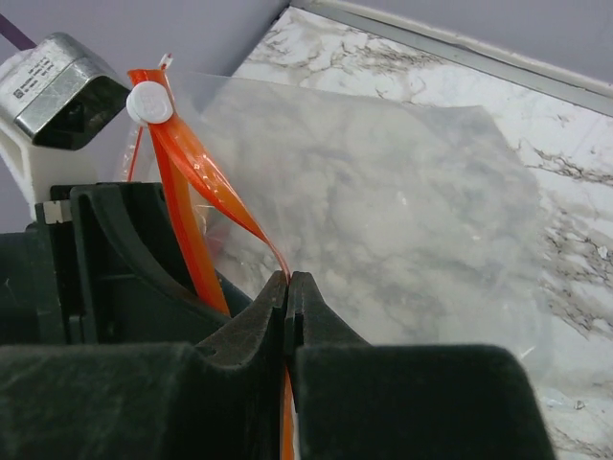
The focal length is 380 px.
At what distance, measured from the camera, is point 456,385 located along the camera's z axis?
0.105 ft

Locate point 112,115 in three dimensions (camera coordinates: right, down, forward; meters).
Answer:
(-0.098, -0.058, 0.187)

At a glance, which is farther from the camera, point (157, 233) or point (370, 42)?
point (370, 42)

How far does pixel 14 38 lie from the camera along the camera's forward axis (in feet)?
1.457

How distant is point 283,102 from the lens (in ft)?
1.941

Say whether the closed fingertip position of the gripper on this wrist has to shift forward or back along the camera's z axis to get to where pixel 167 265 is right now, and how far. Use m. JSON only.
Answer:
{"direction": "forward", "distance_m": 0.031}

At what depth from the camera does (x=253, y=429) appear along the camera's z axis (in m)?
0.060

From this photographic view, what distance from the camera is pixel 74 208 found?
14.5cm

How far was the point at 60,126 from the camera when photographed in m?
0.160

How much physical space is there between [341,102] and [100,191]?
0.460m

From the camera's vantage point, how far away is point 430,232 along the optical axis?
44.5 cm

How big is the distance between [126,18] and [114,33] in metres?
0.027

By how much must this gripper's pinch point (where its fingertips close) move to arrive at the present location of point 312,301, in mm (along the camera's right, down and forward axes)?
(8, 2, -41)

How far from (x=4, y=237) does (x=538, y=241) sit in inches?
17.73

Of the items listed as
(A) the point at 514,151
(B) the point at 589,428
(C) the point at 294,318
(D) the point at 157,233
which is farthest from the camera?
(A) the point at 514,151

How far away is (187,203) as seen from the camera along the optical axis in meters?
0.156

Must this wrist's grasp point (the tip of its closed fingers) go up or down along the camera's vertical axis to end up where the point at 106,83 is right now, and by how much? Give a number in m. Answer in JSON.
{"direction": "up", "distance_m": 0.082}

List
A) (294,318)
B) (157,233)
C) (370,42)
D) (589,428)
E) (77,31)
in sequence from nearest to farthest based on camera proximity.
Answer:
(294,318), (157,233), (589,428), (77,31), (370,42)

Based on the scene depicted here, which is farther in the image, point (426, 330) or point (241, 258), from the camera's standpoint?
point (241, 258)

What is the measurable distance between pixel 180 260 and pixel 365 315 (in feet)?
0.986

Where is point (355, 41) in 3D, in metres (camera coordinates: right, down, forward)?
(0.074, -0.296, 0.583)

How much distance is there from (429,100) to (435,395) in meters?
0.531

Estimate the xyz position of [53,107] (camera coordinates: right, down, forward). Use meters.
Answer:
(-0.104, -0.050, 0.151)

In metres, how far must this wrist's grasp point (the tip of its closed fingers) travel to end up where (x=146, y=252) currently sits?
0.065

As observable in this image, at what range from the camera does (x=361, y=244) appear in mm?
470

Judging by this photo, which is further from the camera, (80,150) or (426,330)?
(426,330)

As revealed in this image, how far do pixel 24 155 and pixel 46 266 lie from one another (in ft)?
0.152
